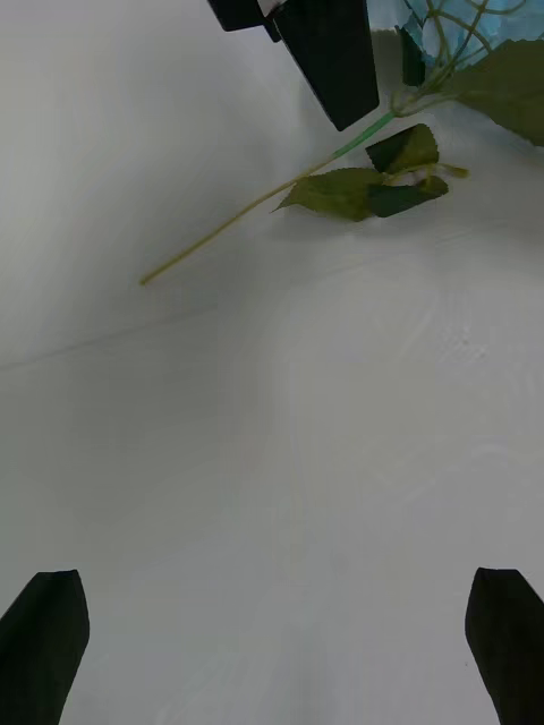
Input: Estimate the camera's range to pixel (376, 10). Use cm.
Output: 20.8cm
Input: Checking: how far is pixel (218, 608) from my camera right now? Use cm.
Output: 21.4cm
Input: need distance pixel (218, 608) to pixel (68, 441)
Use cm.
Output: 12.1cm
